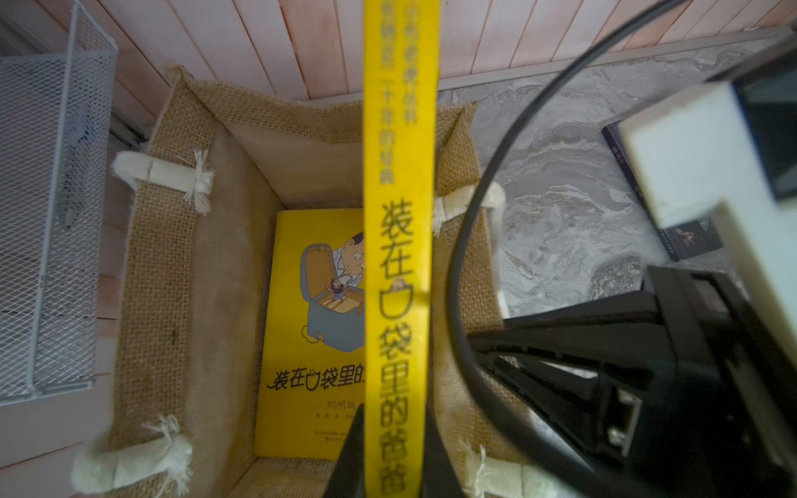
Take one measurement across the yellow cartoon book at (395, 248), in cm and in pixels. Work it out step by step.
Actual size ≈ 1.2 cm
Opposite edges: (365, 248), (431, 248)
Size in the image = 431 − 365 = 66 px
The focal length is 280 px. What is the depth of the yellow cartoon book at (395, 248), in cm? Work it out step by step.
Distance = focal length × actual size / size in the image = 280 × 1.2 / 66 = 5.1 cm
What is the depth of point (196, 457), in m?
0.156
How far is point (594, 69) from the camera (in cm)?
45.6
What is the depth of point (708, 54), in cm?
46.4
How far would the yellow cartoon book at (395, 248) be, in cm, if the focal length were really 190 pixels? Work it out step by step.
Distance = focal length × actual size / size in the image = 190 × 1.2 / 66 = 3.5 cm
